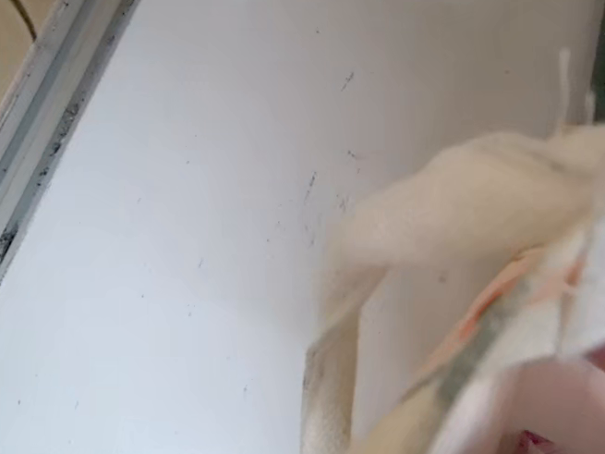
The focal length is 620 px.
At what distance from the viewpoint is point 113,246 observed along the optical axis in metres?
0.373

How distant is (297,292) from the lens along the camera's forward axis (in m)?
0.364

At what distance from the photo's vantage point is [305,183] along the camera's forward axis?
37.2 cm

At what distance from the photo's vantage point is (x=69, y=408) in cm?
36.1

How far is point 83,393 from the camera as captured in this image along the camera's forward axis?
0.362 meters

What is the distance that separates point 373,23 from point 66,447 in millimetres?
295

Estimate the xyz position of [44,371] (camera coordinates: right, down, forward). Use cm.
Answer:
(-14.6, 7.5, 36.5)

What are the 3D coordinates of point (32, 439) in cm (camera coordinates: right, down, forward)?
(-14.9, 10.8, 36.0)

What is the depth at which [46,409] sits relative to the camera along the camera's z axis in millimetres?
362

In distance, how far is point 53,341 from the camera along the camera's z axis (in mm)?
367

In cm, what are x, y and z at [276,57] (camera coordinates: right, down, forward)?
(-1.6, -10.1, 38.4)

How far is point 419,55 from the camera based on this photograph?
381mm

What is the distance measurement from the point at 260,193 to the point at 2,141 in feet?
0.604

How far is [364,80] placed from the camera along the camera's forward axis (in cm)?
37.9
